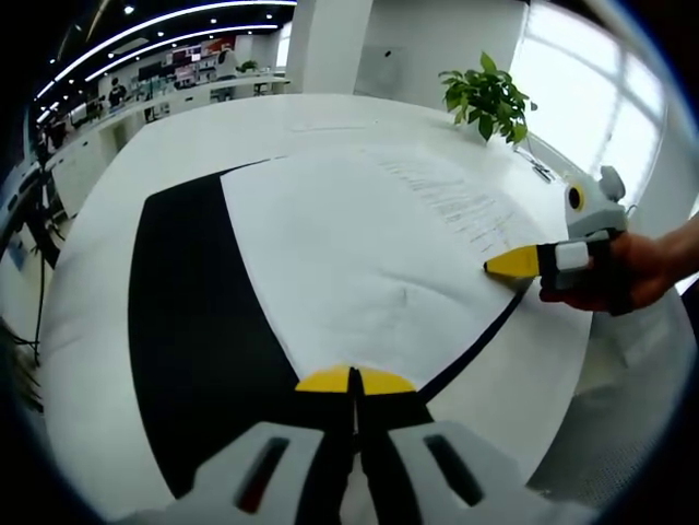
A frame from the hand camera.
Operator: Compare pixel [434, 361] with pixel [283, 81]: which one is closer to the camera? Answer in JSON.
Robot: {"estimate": "pixel [434, 361]"}
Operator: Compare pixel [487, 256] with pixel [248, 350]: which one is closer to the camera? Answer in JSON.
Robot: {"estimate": "pixel [248, 350]"}
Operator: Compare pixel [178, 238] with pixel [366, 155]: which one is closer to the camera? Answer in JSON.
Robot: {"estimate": "pixel [178, 238]"}
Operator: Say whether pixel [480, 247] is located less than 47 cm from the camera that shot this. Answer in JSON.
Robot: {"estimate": true}
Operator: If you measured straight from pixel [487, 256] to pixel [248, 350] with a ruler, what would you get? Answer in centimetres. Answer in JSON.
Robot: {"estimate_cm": 22.0}
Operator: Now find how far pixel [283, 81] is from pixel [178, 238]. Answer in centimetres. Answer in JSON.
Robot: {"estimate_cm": 236.4}
